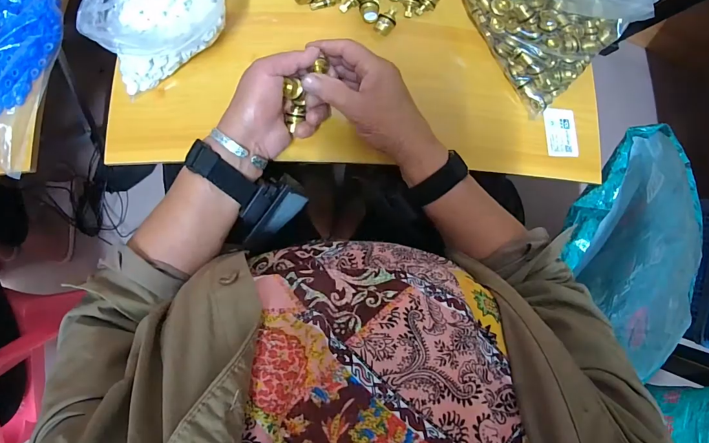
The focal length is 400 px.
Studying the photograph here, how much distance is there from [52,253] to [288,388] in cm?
90.7

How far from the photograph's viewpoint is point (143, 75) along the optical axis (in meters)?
0.353

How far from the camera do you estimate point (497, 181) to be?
887 mm

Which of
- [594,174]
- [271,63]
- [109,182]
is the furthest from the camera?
[109,182]

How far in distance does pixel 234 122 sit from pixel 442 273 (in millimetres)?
204

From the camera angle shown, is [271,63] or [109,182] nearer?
[271,63]

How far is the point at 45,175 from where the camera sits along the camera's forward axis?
777mm

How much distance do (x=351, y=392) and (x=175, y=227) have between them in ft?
0.672

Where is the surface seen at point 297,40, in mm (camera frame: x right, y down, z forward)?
(-60, -199, 398)

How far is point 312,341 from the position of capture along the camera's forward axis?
0.659ft

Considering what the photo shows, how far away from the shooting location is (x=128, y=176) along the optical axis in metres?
0.772

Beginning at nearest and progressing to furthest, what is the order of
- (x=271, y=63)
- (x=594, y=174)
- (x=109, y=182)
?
(x=271, y=63), (x=594, y=174), (x=109, y=182)

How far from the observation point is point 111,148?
37.2cm

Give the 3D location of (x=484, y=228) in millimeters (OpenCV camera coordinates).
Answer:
(124, 6, 364)

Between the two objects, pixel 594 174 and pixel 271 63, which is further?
pixel 594 174

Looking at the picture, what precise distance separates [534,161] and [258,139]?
12.27 inches

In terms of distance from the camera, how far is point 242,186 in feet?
1.074

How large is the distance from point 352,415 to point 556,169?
391 mm

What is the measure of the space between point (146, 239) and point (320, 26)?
28.5 cm

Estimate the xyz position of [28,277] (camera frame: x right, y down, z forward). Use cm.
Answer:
(-76.5, 12.2, 69.2)

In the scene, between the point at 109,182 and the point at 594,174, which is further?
the point at 109,182

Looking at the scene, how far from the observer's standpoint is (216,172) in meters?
0.312

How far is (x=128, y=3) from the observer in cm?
31.8
